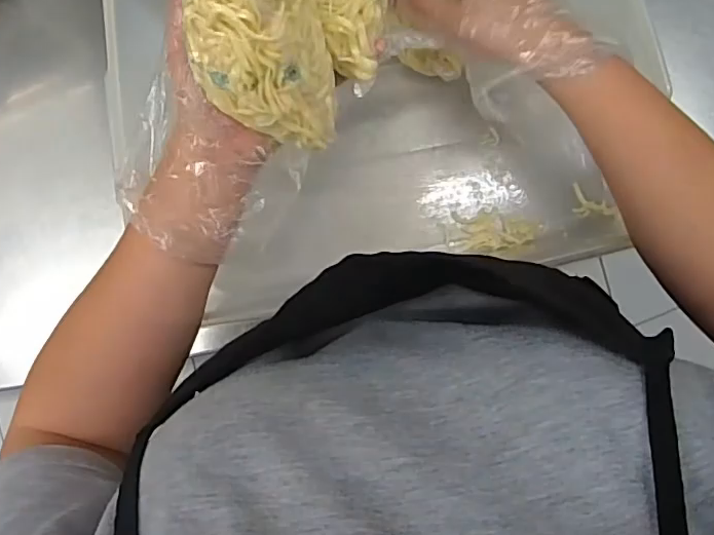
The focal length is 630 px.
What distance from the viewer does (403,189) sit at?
1.512 feet

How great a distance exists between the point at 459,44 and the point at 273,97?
12.1 cm

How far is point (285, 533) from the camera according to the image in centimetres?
19.7

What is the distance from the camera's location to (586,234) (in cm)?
44.7

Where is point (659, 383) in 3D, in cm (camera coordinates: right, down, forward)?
(10.5, 4.3, 19.9)

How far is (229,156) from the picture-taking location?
1.118 feet

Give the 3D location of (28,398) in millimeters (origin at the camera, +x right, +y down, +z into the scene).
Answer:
(-179, 80, 315)

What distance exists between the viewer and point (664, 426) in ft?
0.608

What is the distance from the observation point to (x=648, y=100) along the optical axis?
11.94 inches

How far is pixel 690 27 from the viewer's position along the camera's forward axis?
440mm

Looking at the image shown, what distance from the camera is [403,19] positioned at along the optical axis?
34.9 cm

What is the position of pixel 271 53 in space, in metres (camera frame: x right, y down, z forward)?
(-0.038, -0.097, 0.272)

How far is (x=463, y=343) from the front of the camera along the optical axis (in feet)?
0.810
